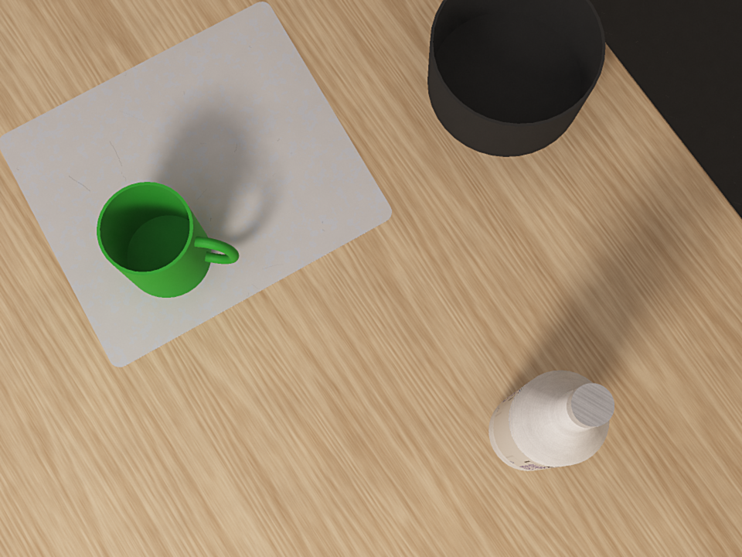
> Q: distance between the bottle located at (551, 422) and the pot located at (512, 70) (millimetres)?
447 millimeters
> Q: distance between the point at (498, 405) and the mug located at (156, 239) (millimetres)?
383 millimeters
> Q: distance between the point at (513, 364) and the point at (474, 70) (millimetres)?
315 millimeters
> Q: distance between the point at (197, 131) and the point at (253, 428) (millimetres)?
315 millimeters
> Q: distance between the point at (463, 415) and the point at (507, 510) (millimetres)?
100 millimeters
